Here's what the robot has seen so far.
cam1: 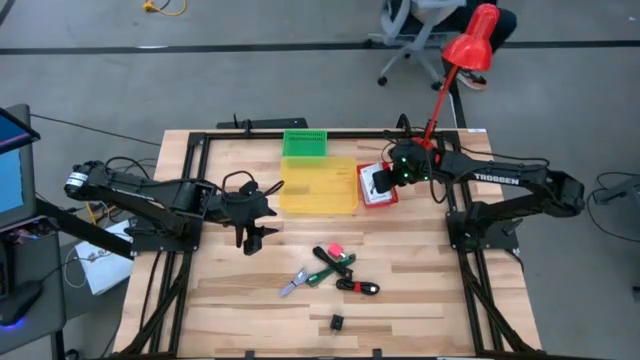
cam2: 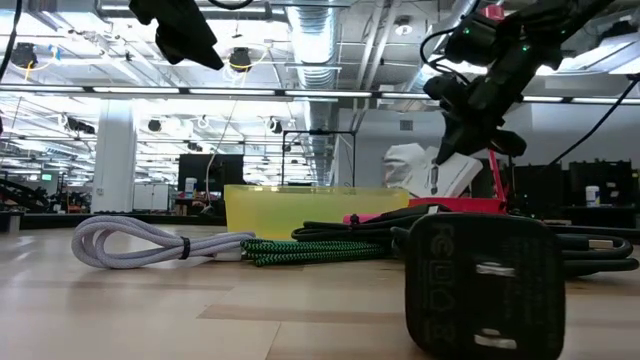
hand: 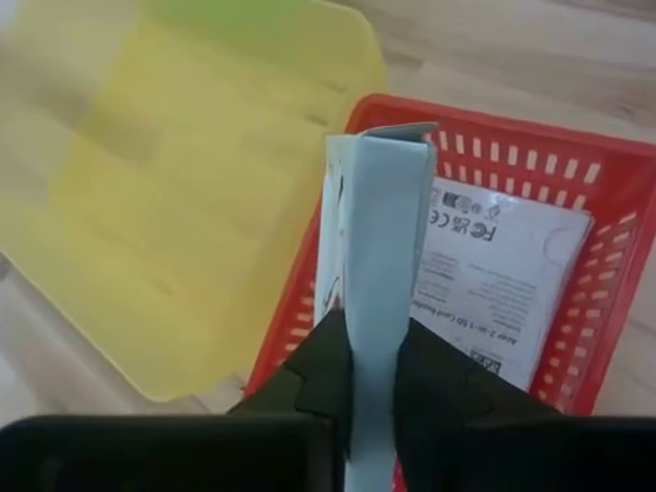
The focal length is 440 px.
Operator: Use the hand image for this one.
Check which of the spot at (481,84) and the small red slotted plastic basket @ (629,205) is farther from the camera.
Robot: The spot at (481,84)
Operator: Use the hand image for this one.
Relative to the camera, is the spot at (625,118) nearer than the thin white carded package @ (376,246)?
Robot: No
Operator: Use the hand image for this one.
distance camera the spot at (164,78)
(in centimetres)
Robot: 31.6 cm
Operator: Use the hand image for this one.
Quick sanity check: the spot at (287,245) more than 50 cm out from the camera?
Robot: No
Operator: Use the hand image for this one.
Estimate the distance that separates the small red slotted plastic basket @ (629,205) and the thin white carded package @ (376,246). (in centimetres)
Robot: 12.2 cm
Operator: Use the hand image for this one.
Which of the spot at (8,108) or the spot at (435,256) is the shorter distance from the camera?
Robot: The spot at (435,256)
